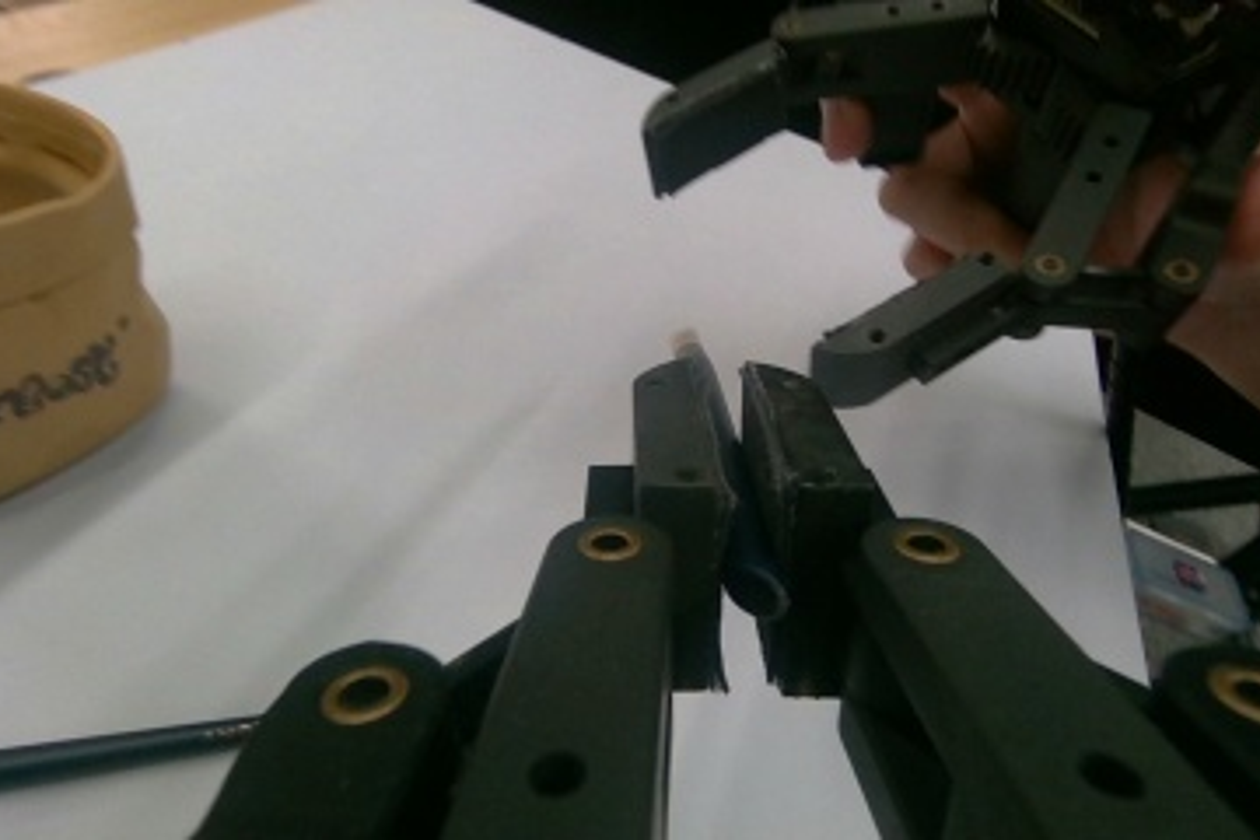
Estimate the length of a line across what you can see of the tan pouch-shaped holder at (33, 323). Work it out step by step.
Physical span ≈ 9.9 cm
Edge pixels: (34, 92), (34, 481)
Span in pixels = 481 − 92 = 389 px
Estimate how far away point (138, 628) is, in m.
0.184
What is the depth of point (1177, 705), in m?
0.057
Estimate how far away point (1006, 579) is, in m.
0.069
